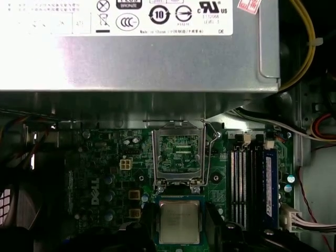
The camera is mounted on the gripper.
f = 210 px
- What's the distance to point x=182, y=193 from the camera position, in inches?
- 6.1 in.
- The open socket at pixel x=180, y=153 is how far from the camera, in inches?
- 8.3 in.
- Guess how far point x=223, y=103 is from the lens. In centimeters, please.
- 9.6 cm.
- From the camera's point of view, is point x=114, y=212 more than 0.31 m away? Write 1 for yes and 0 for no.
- 0
